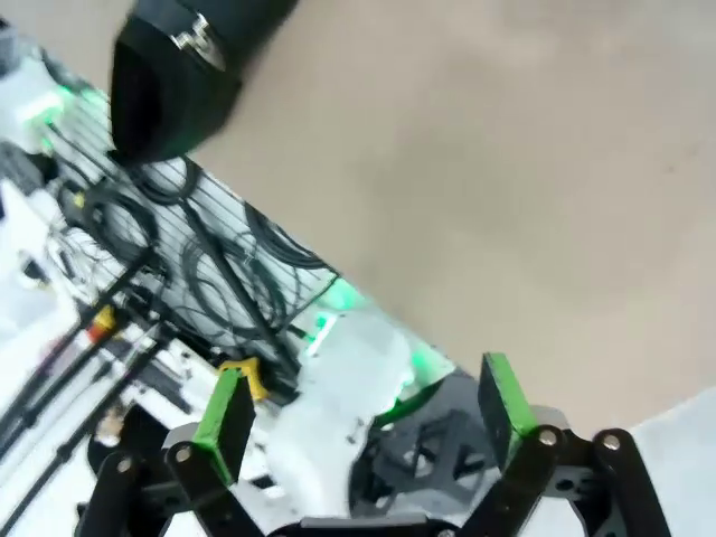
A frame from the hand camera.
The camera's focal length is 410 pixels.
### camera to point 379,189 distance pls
~306 mm

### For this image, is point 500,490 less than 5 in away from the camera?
yep

